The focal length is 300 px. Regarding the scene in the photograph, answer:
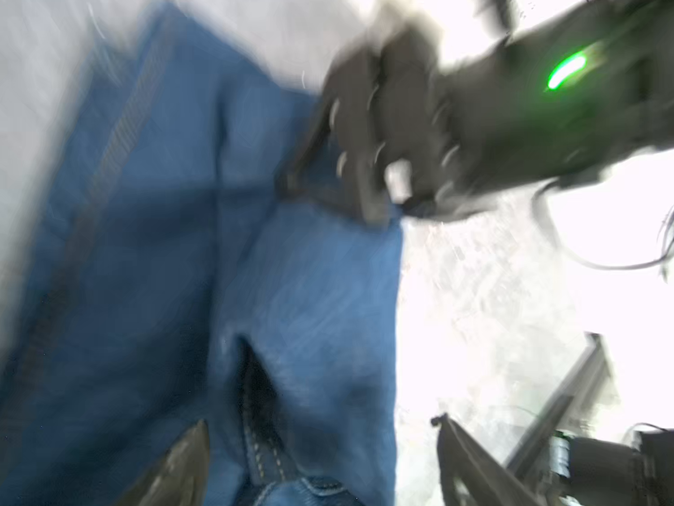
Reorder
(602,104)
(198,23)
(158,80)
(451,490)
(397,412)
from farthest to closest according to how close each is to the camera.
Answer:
(397,412) > (198,23) > (158,80) > (602,104) > (451,490)

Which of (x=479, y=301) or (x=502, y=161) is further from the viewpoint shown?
(x=479, y=301)

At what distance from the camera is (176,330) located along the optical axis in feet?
0.473

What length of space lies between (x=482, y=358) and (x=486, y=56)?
0.266 metres

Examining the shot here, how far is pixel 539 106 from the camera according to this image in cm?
11.8

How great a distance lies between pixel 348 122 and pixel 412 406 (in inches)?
7.97

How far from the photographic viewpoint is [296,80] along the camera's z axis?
9.17 inches

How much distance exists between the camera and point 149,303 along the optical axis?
0.140m

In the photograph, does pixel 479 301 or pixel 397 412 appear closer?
pixel 397 412

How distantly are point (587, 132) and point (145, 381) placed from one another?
20.0 cm

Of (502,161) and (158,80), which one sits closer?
(502,161)

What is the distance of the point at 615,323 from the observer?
563mm

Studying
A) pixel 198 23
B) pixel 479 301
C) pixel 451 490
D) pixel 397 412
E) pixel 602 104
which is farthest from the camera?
pixel 479 301

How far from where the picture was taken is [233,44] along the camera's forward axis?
0.203 meters

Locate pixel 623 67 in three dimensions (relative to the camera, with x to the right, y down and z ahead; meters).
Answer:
(0.093, -0.057, 0.105)

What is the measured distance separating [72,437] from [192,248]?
0.088 meters

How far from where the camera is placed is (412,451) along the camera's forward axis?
0.743ft

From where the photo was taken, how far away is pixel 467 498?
7.8 cm

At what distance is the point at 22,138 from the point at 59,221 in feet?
0.122

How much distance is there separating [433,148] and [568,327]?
0.495 metres

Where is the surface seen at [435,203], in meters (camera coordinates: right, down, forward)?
(0.040, -0.019, 0.126)

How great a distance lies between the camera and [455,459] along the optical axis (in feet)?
0.271

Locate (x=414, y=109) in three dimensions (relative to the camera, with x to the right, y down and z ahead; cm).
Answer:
(3.0, -5.3, 12.2)
